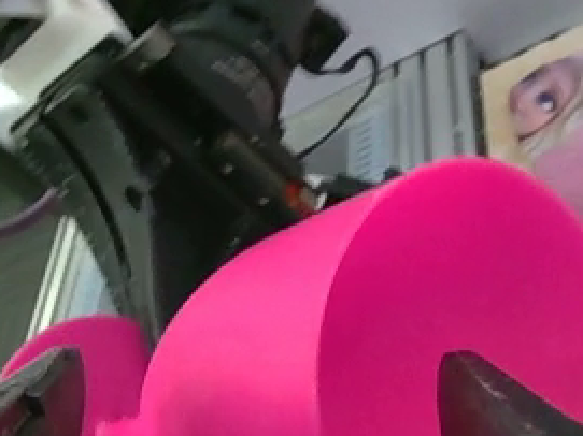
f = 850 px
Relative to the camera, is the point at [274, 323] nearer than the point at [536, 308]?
Yes.

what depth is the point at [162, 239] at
27.9 centimetres.

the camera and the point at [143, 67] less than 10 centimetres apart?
No.

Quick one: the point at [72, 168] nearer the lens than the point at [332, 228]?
No.

